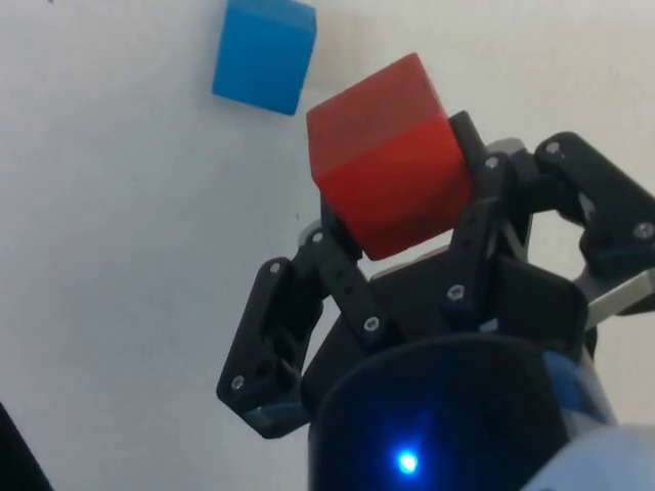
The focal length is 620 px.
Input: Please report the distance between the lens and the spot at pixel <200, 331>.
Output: 20.4 in.
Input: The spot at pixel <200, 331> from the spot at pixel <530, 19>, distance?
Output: 13.3 in.
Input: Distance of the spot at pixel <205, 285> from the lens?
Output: 19.3 in.
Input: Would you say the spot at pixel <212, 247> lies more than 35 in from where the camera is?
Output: Nope.
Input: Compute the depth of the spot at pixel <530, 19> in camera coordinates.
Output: 15.0 in.
